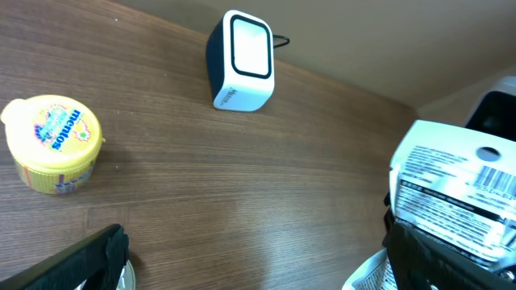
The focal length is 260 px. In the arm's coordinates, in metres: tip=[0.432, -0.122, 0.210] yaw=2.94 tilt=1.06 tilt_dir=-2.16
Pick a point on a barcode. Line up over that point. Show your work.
Barcode: at (493, 178)
Spot straight below the gripper: (131, 264)
Offset right in the picture ≈ 0.102 m
Offset up in the picture ≈ 0.030 m
Picture right, in the arm's axes = (cos(yaw), sin(yaw)) = (cos(2.94), sin(2.94)) = (-0.980, 0.200)
Picture up, in the arm's axes = (-sin(yaw), cos(yaw)) = (-0.200, -0.980)
Move = offset right × picture right + offset up × picture up = 0.102 × (-0.980, 0.200) + 0.030 × (-0.200, -0.980) = (-0.106, -0.009) m
Goal = tip + move = (0.432, -0.122) + (-0.106, -0.009) = (0.326, -0.131) m
Length of the move = √((-0.106)² + (-0.009)²) = 0.106 m
Lined up to begin with (within 0.02 m)? 0.106 ≥ 0.02, so no
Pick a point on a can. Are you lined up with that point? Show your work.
Can: at (52, 125)
Spot straight below the gripper: (131, 264)
Offset right in the picture ≈ -0.087 m
Offset up in the picture ≈ 0.078 m
Picture right, in the arm's axes = (cos(yaw), sin(yaw)) = (cos(2.94), sin(2.94)) = (-0.980, 0.200)
Picture up, in the arm's axes = (-sin(yaw), cos(yaw)) = (-0.200, -0.980)
Move = offset right × picture right + offset up × picture up = -0.087 × (-0.980, 0.200) + 0.078 × (-0.200, -0.980) = (0.070, -0.094) m
Goal = tip + move = (0.432, -0.122) + (0.070, -0.094) = (0.502, -0.216) m
Length of the move = √(0.070² + (-0.094)²) = 0.117 m
Lined up (within 0.02 m)? 0.117 ≥ 0.02, so no
